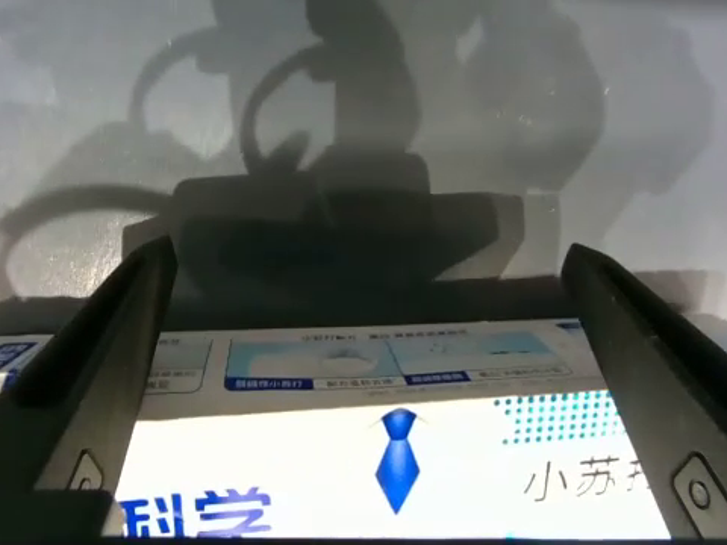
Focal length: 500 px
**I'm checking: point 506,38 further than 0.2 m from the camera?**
No

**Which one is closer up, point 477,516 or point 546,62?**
Point 477,516

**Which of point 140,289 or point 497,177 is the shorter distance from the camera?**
Point 140,289

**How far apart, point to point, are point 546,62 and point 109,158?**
About 0.12 m

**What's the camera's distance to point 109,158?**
About 0.12 m

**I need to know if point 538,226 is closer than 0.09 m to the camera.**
No

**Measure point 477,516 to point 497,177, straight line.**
About 0.09 m

